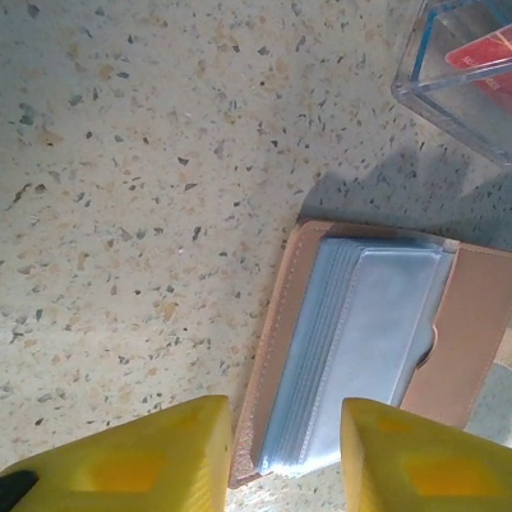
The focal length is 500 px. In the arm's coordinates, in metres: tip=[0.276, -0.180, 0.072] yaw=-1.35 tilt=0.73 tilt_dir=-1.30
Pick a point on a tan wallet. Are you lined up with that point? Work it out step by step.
Tan wallet: at (475, 337)
Spot straight below the gripper: (134, 293)
Gap right in the image ≈ 0.166 m
Gap up in the image ≈ -0.083 m
Image right, in the arm's axes = (cos(yaw), sin(yaw)) = (cos(-1.35), sin(-1.35)) = (0.219, -0.976)
Image up, in the arm's axes = (-sin(yaw), cos(yaw)) = (0.976, 0.219)
Move = gap right × image right + gap up × image up = 0.166 × (0.219, -0.976) + (-0.083) × (0.976, 0.219) = (-0.045, -0.180) m
Goal = tip + move = (0.276, -0.180) + (-0.045, -0.180) = (0.231, -0.360) m
Length of the move = √((-0.045)² + (-0.180)²) = 0.186 m
Lined up (within 0.02 m)? 0.186 ≥ 0.02, so no
